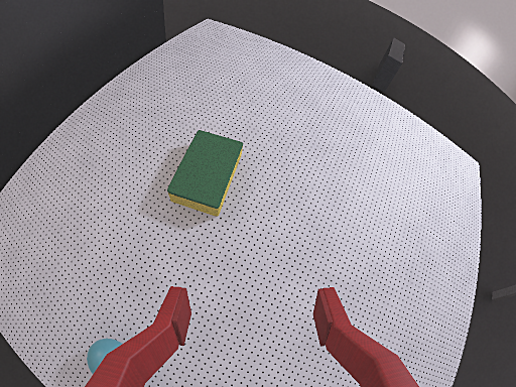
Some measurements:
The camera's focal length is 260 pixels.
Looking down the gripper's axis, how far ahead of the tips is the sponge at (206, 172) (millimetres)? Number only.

240

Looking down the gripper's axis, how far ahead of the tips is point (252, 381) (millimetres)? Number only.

60

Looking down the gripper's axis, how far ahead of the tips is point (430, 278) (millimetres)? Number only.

177

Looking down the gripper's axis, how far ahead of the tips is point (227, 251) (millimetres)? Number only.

189

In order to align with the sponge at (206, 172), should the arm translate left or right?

left

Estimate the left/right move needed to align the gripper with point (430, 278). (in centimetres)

29.9 to the right

